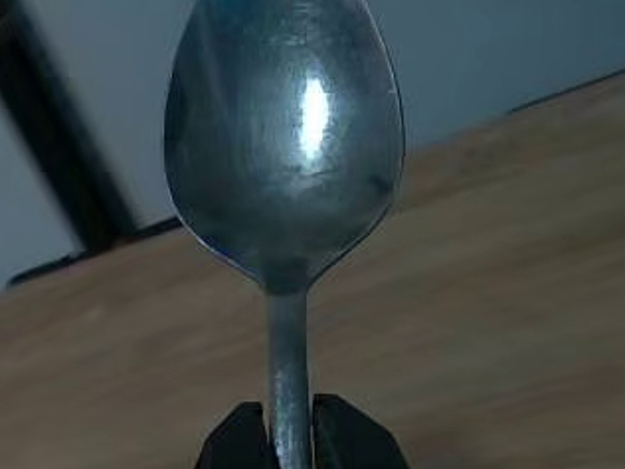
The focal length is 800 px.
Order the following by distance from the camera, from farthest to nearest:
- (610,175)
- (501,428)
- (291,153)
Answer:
(610,175) → (501,428) → (291,153)

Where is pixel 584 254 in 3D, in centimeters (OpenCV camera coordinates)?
(11.8, 1.0, 37.2)

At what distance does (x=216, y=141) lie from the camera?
12.2 centimetres

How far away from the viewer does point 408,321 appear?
37.0 centimetres

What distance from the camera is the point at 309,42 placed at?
0.124 metres

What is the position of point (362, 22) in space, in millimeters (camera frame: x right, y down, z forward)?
(7, -32, 127)

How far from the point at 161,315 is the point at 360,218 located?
1.196 feet

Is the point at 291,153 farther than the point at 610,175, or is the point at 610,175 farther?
the point at 610,175

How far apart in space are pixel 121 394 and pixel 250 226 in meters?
0.311

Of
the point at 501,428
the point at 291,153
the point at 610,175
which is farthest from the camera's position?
the point at 610,175

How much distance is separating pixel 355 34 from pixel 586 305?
0.241 m

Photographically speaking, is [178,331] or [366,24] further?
[178,331]

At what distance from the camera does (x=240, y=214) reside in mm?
119

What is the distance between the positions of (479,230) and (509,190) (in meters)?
0.041

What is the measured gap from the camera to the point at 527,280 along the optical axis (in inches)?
14.53

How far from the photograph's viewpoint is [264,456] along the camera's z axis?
8.5 cm

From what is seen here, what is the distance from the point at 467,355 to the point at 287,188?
0.753ft

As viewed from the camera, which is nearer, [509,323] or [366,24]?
[366,24]

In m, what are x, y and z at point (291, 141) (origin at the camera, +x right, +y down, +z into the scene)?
(-0.003, -0.013, 0.120)

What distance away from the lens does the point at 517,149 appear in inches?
19.27

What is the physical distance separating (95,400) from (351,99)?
12.84 inches

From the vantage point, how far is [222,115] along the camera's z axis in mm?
122

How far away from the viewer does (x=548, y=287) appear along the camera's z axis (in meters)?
0.357
